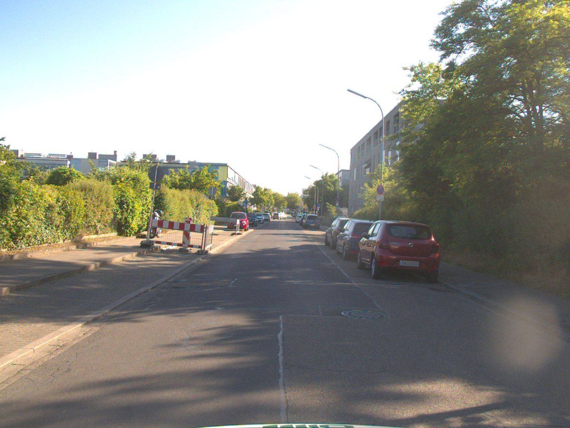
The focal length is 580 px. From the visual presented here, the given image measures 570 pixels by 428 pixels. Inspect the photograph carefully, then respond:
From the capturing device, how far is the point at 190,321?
837cm

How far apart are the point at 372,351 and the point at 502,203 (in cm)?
1325

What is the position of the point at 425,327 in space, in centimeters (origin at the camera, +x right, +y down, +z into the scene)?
(204, 157, 835)

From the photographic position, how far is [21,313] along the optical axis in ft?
27.8

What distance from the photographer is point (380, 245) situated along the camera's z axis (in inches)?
589

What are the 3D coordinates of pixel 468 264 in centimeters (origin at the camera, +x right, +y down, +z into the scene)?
(577, 150, 1817)

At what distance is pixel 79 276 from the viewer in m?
12.9

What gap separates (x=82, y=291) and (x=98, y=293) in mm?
392

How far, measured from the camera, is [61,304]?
963cm

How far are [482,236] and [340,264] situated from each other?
14.8 feet

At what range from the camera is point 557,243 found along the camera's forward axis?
1286 cm

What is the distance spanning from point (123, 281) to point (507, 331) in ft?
26.7

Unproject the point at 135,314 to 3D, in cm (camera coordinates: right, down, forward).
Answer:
(-234, 150, 902)

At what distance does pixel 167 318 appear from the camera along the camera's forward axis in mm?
8679

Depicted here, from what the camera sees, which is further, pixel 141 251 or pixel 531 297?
pixel 141 251

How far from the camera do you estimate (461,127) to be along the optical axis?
17335mm

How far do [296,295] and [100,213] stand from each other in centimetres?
1273

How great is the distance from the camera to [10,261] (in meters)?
13.7

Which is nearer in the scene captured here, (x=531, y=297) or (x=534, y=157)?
(x=531, y=297)

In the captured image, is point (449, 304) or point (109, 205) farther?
point (109, 205)

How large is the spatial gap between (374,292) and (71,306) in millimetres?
6005

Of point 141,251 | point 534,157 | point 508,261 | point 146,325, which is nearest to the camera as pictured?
point 146,325

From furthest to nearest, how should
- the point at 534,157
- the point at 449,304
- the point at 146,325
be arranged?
the point at 534,157 > the point at 449,304 > the point at 146,325
